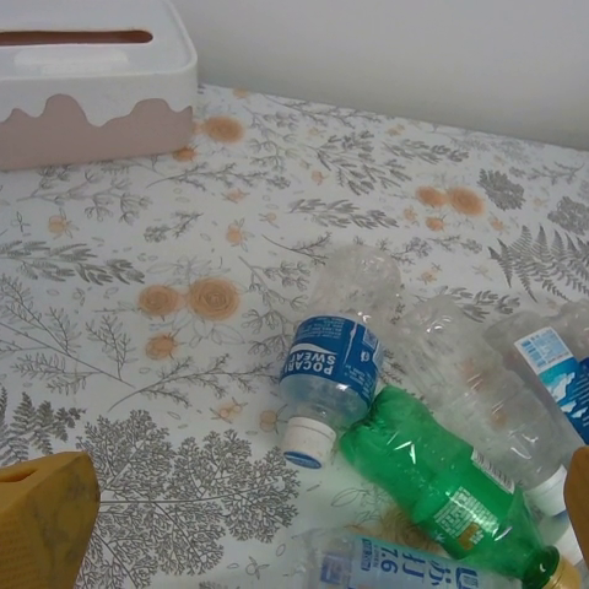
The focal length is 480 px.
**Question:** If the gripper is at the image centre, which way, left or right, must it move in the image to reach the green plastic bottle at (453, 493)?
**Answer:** right

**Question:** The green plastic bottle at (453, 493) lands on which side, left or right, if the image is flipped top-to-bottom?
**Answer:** right

